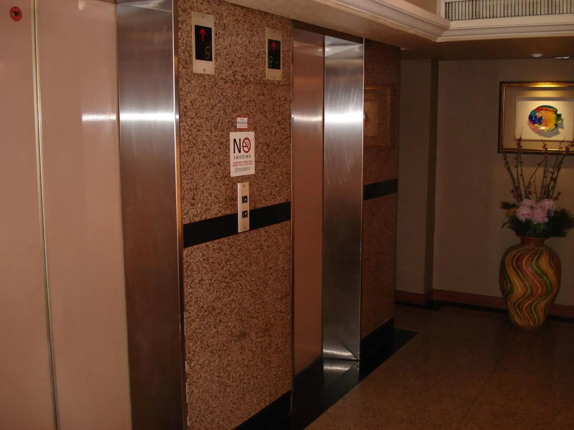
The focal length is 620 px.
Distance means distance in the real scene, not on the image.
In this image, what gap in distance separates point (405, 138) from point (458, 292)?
5.35 ft

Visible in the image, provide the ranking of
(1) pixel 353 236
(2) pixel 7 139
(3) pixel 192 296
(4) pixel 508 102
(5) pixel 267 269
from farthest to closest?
(4) pixel 508 102 → (1) pixel 353 236 → (5) pixel 267 269 → (3) pixel 192 296 → (2) pixel 7 139

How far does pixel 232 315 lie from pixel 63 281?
2.88ft

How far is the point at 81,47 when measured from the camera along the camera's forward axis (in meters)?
2.71

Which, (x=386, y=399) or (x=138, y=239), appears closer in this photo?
(x=138, y=239)

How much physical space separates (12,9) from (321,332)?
316 centimetres

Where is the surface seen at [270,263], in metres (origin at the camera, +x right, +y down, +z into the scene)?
(-0.09, 0.27, 3.48)

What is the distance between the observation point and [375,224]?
4.77 meters

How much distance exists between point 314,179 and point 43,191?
2.24 metres

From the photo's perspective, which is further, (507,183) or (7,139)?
(507,183)

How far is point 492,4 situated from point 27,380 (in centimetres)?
365

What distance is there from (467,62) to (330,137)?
2201 millimetres

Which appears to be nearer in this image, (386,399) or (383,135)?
(386,399)

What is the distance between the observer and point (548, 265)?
5164 mm

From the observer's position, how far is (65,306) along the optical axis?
2.74m

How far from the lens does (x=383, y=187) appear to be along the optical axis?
4.85 m

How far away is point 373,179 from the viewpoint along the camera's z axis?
469cm

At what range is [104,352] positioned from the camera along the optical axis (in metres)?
2.94

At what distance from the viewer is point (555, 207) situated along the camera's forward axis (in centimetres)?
535

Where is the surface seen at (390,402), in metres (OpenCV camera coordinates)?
(0.67, 1.21, 4.00)

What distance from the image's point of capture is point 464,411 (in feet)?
12.7

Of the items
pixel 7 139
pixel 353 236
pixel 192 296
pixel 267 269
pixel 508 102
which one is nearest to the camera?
pixel 7 139

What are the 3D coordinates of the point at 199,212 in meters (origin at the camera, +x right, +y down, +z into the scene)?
(-0.41, -0.01, 2.89)
